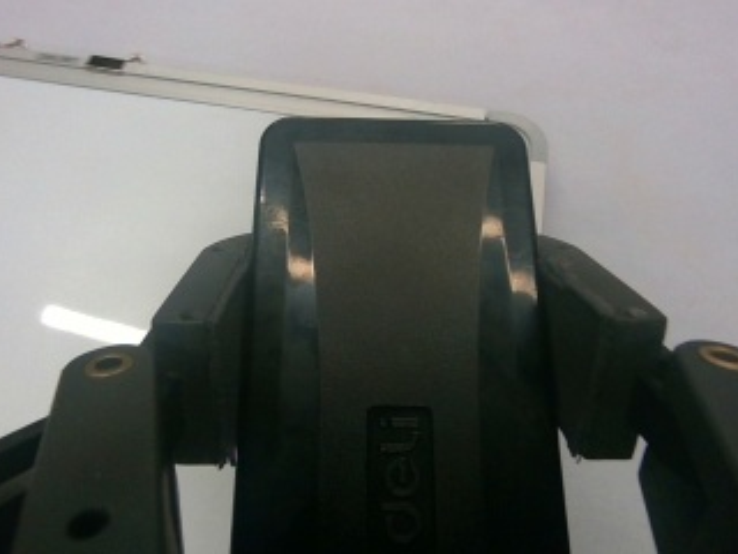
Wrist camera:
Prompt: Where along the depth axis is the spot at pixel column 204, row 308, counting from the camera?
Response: 3 in

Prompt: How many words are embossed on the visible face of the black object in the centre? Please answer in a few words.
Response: One word

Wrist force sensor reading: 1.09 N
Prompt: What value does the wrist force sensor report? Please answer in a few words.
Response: 1.09 N

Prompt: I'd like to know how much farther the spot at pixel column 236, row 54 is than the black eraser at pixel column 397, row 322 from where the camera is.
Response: 7 in

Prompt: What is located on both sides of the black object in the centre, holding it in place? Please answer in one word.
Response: Gripper

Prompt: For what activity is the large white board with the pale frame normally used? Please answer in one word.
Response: Writing

